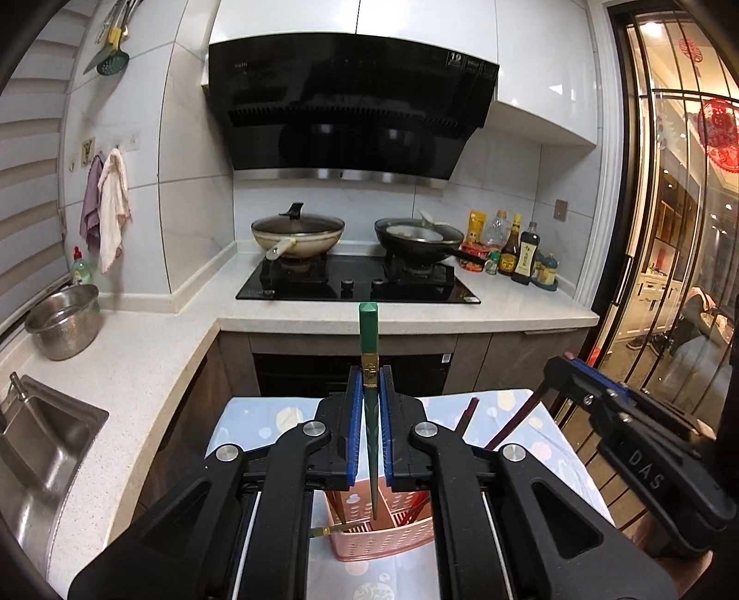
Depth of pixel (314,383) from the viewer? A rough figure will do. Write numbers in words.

eight hundred fifteen millimetres

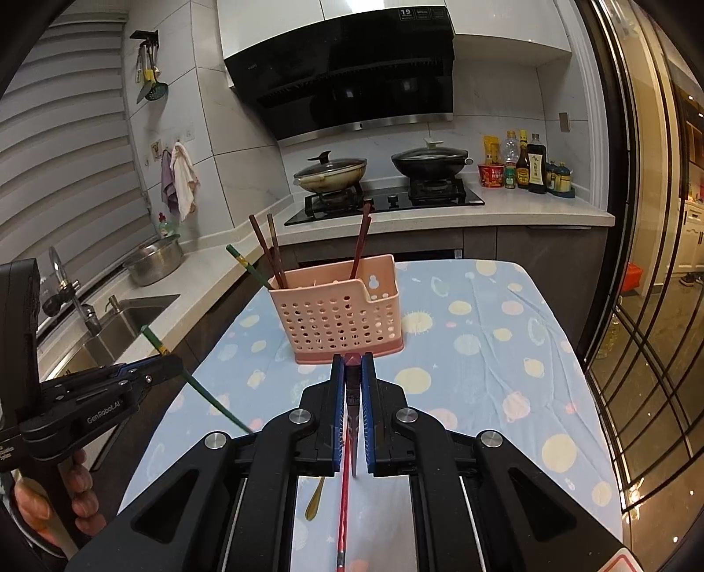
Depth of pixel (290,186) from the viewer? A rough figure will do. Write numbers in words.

one thousand four hundred seventeen millimetres

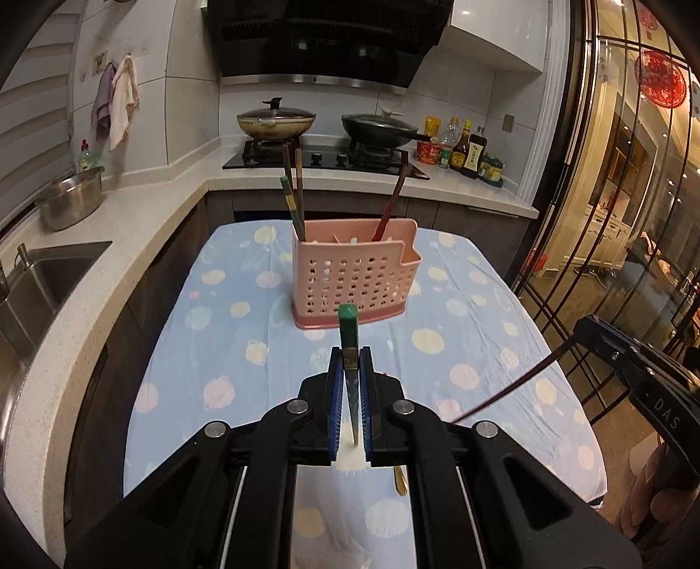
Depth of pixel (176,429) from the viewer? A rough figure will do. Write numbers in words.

two hundred thirty-five millimetres

